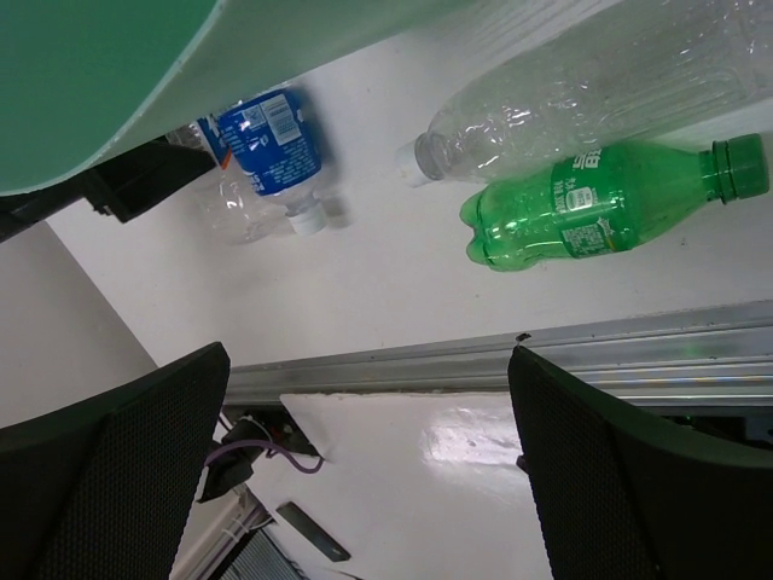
<question>For the green bottle at (x=608, y=199) to be kept by the crop, which half of the frame should be trimmed off, left or right?
a) left
b) right</question>
<answer>a)</answer>
<question>If you covered the left half of this photo with your hand, would most of the green bottle at (x=608, y=199) still be visible?
a) yes
b) no</question>
<answer>a)</answer>
